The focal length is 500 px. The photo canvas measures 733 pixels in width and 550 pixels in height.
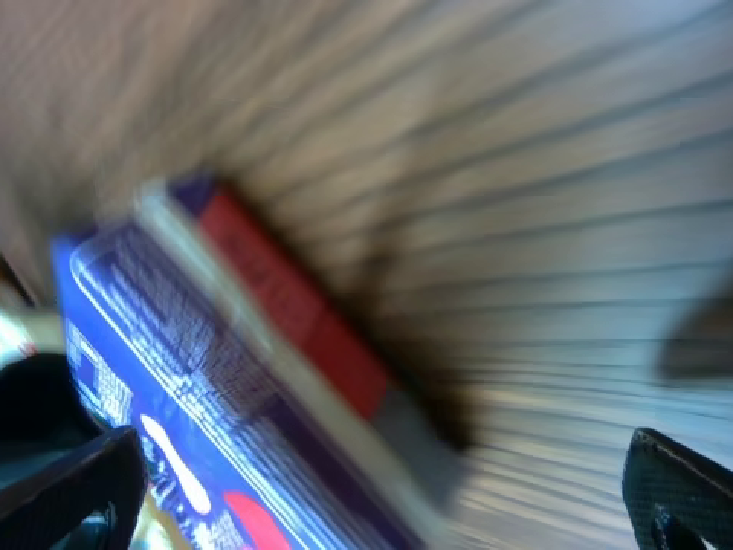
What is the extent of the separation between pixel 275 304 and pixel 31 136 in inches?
6.67

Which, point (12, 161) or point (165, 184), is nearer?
point (165, 184)

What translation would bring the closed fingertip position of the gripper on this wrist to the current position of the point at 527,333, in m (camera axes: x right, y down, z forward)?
(0.035, -0.021, 0.021)

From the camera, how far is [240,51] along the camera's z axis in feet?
0.412

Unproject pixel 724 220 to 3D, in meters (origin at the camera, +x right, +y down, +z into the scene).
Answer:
(0.059, -0.009, 0.079)

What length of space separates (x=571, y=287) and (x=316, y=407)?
2.94 inches

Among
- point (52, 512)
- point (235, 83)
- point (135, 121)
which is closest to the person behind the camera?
point (52, 512)

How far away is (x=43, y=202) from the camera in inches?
10.38

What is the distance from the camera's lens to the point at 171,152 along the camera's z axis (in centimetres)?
16.7

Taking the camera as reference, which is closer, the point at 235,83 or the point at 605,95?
the point at 605,95

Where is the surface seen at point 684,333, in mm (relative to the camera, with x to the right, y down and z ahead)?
(61, 11, 93)

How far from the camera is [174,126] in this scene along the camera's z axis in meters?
0.158

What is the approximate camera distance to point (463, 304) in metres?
0.123

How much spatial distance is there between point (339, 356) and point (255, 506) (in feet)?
0.157

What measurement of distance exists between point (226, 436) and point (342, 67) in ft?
0.322

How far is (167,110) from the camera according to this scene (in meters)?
0.157

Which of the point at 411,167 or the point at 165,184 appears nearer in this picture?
the point at 411,167

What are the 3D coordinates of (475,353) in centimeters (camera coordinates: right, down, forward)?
(2.9, 2.1, 12.9)

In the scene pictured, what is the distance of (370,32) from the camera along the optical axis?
101 millimetres

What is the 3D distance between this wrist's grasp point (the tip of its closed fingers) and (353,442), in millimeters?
44

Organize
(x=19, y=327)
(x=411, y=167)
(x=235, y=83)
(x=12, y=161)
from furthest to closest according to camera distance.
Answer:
(x=19, y=327) → (x=12, y=161) → (x=235, y=83) → (x=411, y=167)

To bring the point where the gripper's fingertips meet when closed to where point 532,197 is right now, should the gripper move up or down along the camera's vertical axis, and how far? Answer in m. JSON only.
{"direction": "up", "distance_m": 0.050}

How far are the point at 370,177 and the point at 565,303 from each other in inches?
2.11

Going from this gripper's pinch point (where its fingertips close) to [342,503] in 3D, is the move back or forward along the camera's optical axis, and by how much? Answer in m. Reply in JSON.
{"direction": "forward", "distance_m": 0.037}

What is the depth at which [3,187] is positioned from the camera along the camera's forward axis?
0.956 ft

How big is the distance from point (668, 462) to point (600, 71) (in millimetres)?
65

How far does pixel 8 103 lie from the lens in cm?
22.7
